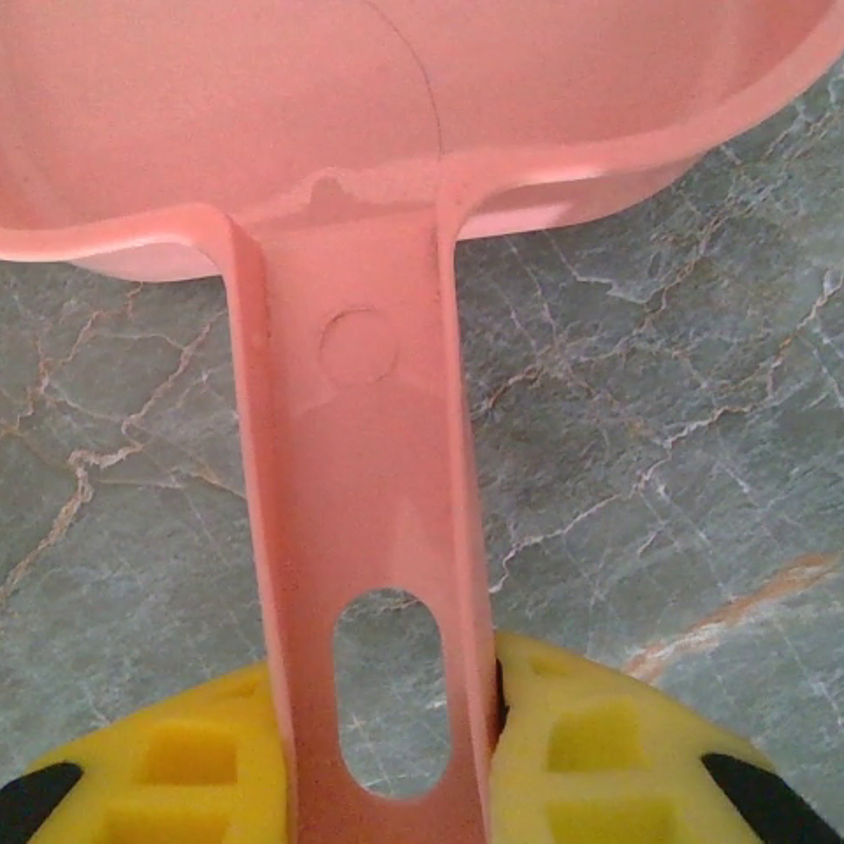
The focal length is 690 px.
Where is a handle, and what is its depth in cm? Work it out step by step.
Position in the image: (357, 438)
Opposite edges: (255, 548), (479, 524)
Size in the image = √((479 − 255)² + (548 − 524)²) = 225 px
True size ≈ 2.5 cm
Depth = focal length × true size / size in the image = 690 × 2.5 / 225 = 7.7 cm
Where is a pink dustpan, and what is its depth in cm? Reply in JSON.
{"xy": [306, 150], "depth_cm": 11.6}
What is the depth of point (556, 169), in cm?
7.5
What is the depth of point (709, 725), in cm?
6.6
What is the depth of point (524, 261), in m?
0.119
